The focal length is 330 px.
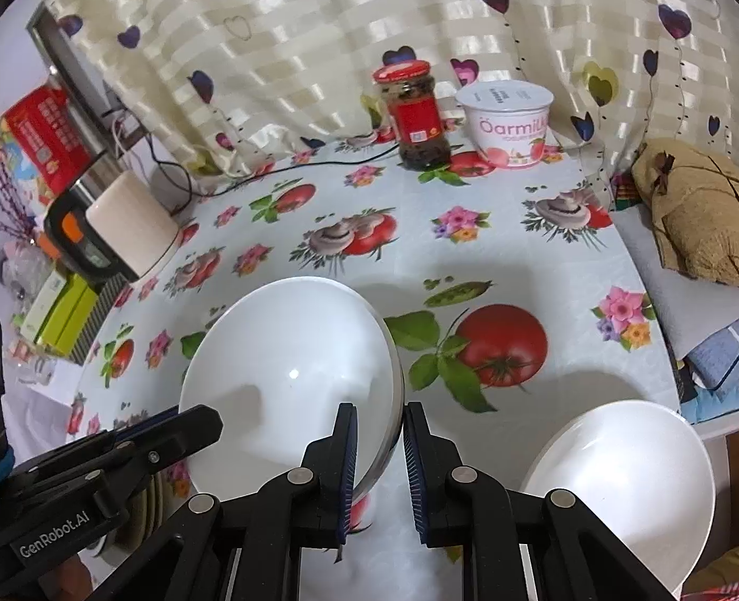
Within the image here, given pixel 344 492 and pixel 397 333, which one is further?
pixel 397 333

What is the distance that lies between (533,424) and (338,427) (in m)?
0.141

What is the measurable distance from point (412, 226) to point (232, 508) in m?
0.297

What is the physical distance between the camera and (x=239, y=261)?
391mm

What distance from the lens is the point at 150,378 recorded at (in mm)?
325

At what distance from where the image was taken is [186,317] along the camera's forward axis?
1.196 feet

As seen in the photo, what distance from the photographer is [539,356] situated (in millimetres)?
201

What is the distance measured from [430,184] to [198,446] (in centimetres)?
34.7

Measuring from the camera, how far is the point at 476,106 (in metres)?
0.292

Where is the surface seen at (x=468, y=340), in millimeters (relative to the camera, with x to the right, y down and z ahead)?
(72, 29, 226)

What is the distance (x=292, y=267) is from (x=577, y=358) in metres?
0.285

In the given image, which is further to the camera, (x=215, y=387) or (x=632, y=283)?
(x=632, y=283)

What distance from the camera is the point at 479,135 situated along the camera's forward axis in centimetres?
32.8

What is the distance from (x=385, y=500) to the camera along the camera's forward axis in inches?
6.97

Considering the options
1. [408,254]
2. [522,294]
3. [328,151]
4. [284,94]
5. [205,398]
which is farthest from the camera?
[328,151]

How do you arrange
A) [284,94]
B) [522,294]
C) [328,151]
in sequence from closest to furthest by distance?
[522,294] → [284,94] → [328,151]

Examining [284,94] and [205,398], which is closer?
[205,398]

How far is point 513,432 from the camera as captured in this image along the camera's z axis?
0.177 m

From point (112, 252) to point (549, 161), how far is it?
0.658 meters

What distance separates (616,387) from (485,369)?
9.7cm

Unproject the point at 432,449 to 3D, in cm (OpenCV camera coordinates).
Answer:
(1.9, 4.4, 8.8)

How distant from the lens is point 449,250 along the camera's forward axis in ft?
0.939

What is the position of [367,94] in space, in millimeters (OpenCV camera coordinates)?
(-4, -316, 423)
